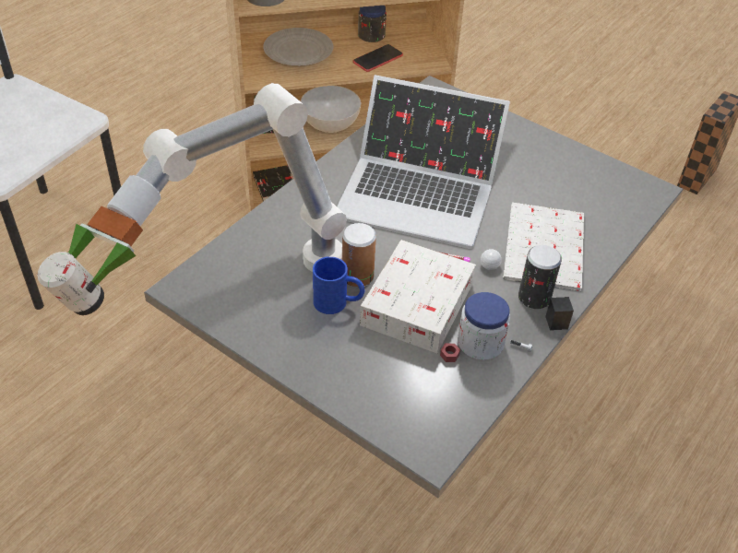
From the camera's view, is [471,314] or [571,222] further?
[571,222]

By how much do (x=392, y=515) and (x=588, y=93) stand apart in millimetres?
2045

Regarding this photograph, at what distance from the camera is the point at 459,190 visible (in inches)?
78.70

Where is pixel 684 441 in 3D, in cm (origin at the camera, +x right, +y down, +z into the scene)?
(86.2, 45.2, 243.4)

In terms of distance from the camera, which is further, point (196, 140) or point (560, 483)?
point (560, 483)

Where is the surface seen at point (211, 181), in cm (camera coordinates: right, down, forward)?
(-55.0, -33.4, 311.9)

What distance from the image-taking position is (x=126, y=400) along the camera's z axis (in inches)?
97.08

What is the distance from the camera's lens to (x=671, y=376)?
2589 millimetres

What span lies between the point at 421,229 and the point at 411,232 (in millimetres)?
22

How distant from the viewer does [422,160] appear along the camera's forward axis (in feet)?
6.683

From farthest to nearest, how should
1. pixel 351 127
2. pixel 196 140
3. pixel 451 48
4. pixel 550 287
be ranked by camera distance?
pixel 351 127
pixel 451 48
pixel 550 287
pixel 196 140

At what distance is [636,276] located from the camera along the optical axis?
9.398 feet

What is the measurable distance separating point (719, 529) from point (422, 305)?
1127 millimetres

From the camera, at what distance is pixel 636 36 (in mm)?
3880

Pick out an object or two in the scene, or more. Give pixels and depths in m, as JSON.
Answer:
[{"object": "nut", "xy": [451, 348], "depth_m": 1.688}, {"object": "can", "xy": [359, 252], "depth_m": 1.725}]

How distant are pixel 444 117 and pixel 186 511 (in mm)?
1160

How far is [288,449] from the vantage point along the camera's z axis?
237.5cm

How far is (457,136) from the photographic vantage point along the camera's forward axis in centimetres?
200.7
